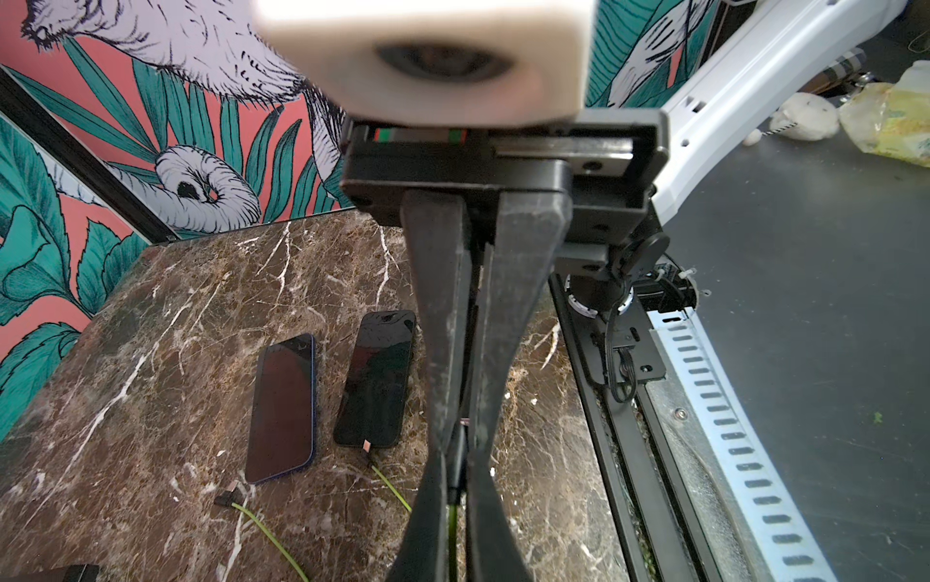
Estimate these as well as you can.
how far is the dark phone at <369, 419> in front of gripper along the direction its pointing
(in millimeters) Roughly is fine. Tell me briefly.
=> Estimated 179 millimeters.
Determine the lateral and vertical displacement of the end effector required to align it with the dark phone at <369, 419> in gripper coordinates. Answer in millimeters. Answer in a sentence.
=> Move the gripper 90 millimeters to the left and 183 millimeters down.
